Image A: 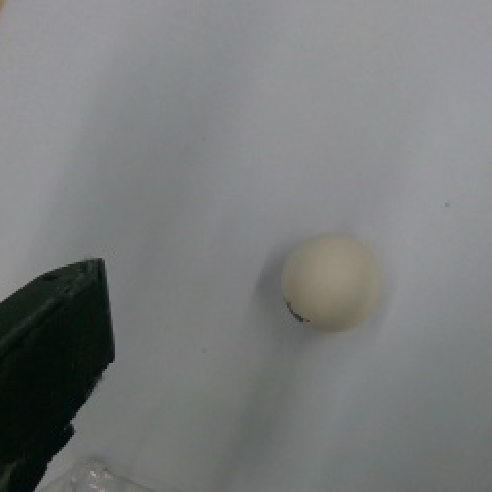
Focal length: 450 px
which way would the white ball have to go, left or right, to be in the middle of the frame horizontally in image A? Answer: left
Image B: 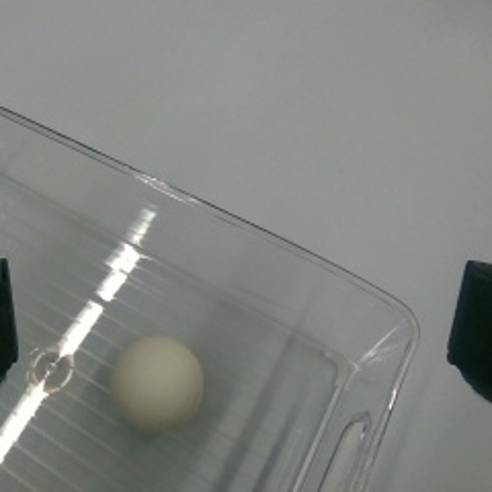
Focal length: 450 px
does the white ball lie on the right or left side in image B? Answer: left
